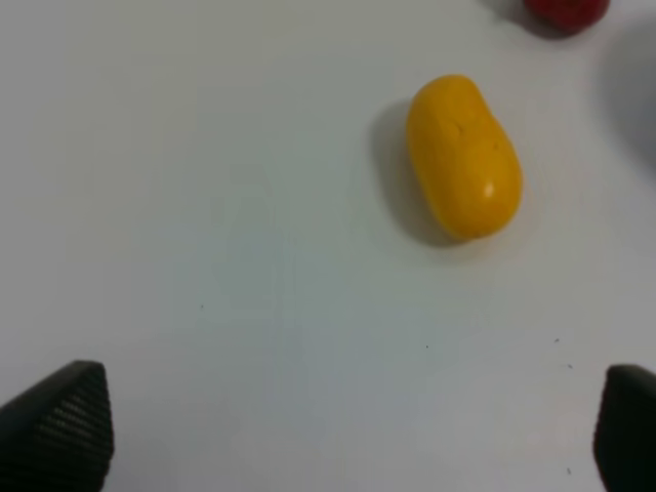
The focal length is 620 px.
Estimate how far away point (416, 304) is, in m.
0.37
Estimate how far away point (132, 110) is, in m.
0.44
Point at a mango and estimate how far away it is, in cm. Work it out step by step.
Location: (467, 169)
Edge pixels: (431, 82), (494, 233)
Size in pixels = sqrt((494 - 431)**2 + (233 - 82)**2) = 164 px
True size ~ 10.2 cm
Distance from the camera = focal length * true size / size in pixels = 620 * 10.2 / 164 = 38.6 cm
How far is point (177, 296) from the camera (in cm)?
37.1
